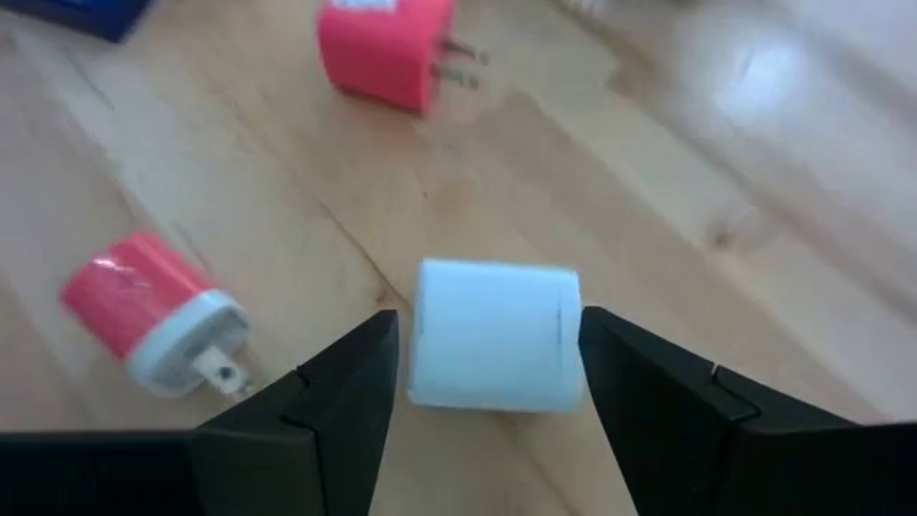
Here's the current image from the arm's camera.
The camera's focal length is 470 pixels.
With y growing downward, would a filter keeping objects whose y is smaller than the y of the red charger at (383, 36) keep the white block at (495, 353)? no
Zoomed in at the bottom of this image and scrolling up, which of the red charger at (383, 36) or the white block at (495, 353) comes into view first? the white block
